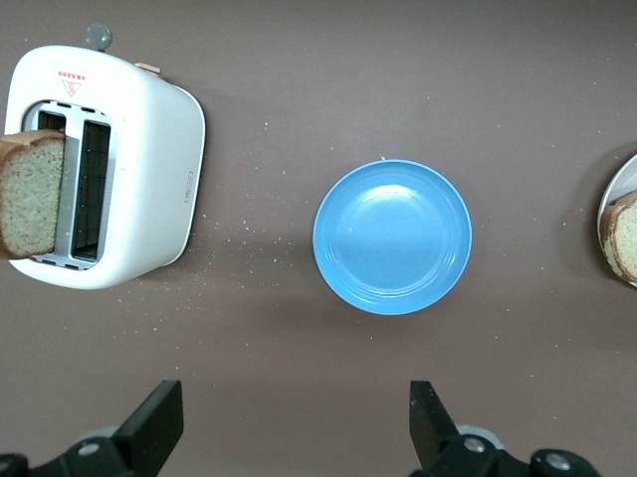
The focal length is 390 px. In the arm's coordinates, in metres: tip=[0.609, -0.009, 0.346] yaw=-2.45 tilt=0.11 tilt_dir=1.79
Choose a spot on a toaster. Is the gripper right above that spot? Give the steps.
Toaster: at (140, 169)
Spot straight below the gripper: (327, 242)
Error right in the picture ~ -0.164 m
Error up in the picture ~ 0.097 m
Picture right, in the arm's axes = (cos(yaw), sin(yaw)) = (cos(-2.45), sin(-2.45)) = (-0.770, -0.638)
Picture up, in the arm's axes = (-sin(yaw), cos(yaw)) = (0.638, -0.770)
Move = error right * picture right + error up * picture up = -0.164 * (-0.770, -0.638) + 0.097 * (0.638, -0.770) = (0.188, 0.030) m
Goal = tip + move = (0.609, -0.009) + (0.188, 0.030) = (0.797, 0.021) m
Distance to move = sqrt(0.188**2 + 0.030**2) = 0.190 m
Lined up (within 0.02 m)? 0.190 >= 0.02, so no
